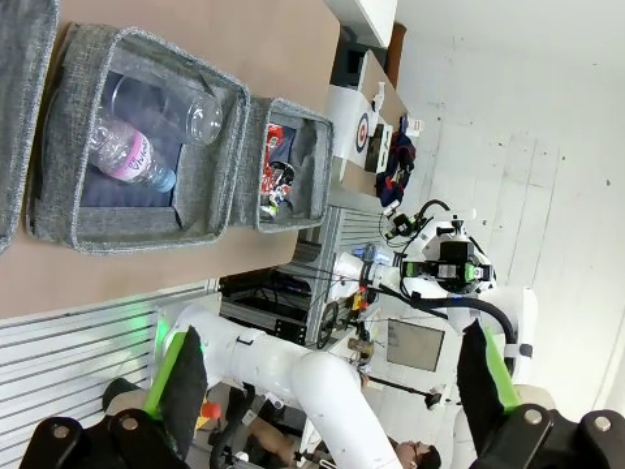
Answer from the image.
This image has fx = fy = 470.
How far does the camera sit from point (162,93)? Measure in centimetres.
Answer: 55.0 cm, roughly.
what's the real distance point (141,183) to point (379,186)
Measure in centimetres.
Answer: roughly 213.6 cm
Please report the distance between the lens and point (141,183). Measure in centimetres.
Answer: It's about 52.2 cm away.
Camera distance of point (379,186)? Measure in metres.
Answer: About 2.571 m.
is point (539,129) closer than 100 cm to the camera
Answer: no
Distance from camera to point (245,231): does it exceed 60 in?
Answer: no
